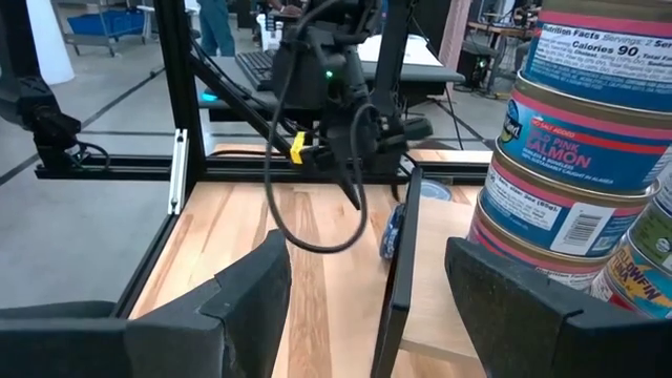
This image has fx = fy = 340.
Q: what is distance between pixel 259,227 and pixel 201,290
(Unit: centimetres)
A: 51.2 centimetres
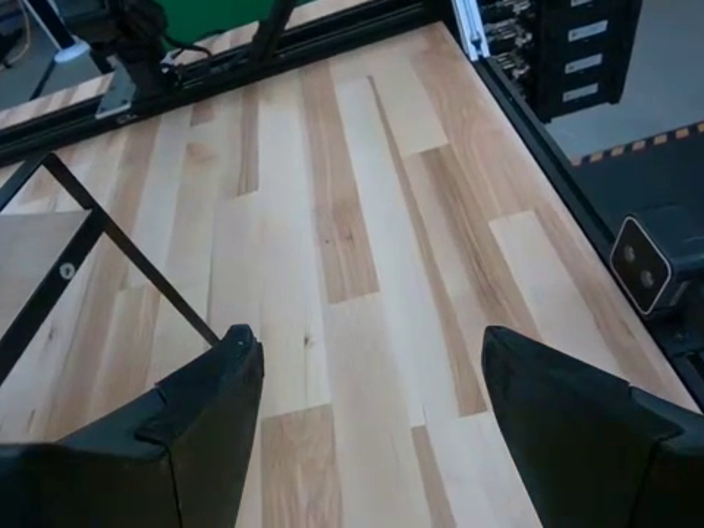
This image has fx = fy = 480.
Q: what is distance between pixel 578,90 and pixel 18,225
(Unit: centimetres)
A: 66.6 centimetres
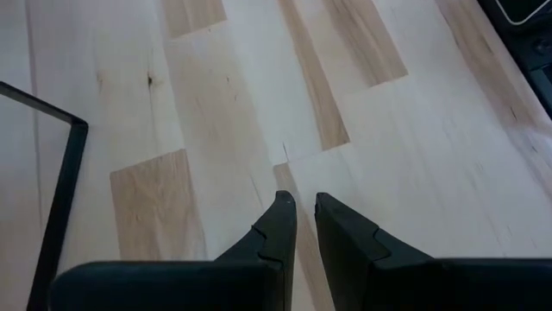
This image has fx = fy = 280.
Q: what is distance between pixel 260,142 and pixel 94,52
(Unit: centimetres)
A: 12.8 centimetres
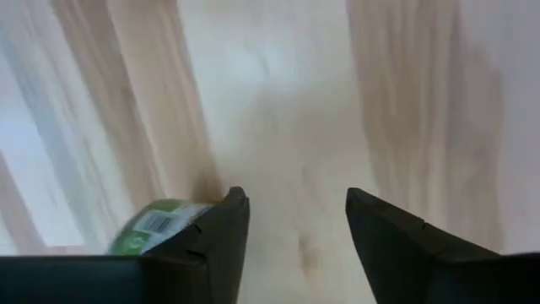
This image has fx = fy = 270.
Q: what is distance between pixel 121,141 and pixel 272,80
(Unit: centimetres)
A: 10.8 centimetres
